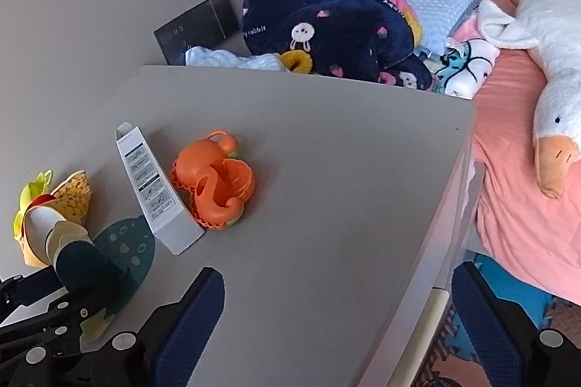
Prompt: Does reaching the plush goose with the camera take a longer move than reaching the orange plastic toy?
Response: Yes.

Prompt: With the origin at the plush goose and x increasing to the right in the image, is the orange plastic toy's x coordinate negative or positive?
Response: Negative.

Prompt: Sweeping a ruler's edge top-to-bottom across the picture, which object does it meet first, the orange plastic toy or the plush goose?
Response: The plush goose.

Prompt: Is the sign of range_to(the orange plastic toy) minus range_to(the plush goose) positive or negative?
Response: Negative.

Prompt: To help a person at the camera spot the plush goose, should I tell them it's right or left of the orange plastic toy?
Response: Right.

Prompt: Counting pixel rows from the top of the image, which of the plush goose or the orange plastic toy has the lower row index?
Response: The plush goose.

